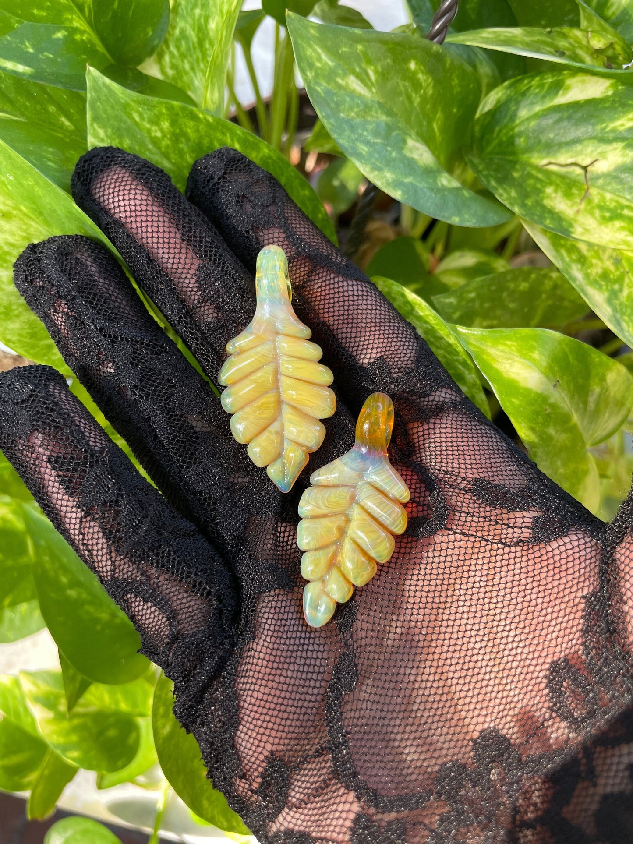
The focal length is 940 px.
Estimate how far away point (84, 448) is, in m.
0.177
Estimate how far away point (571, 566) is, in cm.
17.0
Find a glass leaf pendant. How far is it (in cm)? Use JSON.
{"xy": [276, 379], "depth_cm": 19.3}
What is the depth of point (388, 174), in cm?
18.3
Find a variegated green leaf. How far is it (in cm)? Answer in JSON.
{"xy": [185, 139], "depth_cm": 20.1}
